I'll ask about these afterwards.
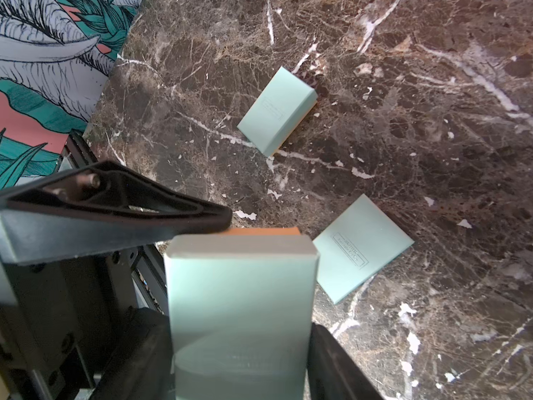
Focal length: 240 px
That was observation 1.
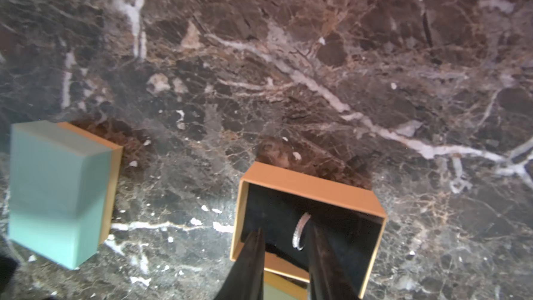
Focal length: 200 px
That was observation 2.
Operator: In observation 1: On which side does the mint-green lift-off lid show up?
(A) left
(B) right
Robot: (B) right
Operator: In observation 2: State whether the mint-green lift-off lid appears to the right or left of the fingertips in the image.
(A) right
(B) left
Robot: (B) left
